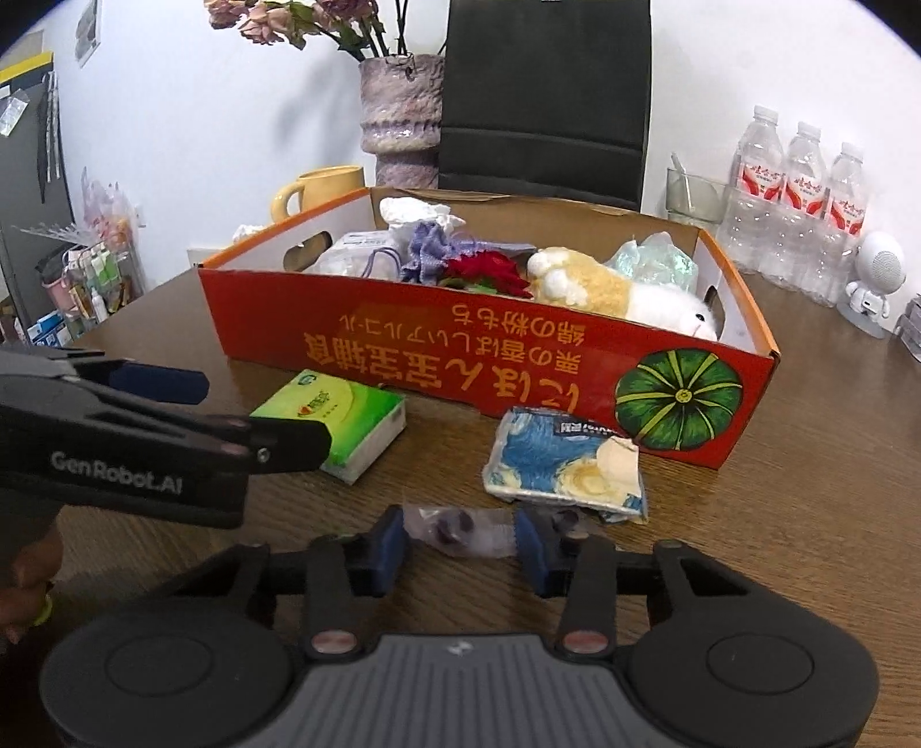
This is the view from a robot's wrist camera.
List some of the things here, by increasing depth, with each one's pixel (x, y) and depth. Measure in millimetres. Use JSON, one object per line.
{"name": "red cardboard box", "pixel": [681, 398], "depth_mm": 175}
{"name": "green tissue pack", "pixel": [361, 420], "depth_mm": 193}
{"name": "hamster plush toy", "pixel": [559, 276], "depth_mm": 232}
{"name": "red fabric flower", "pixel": [490, 268], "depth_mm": 273}
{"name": "clear plastic water bottle", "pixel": [758, 175], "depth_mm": 358}
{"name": "black chair", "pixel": [542, 98], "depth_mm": 388}
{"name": "flower vase", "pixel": [401, 95], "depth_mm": 451}
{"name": "yellow mug", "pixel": [314, 189], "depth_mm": 487}

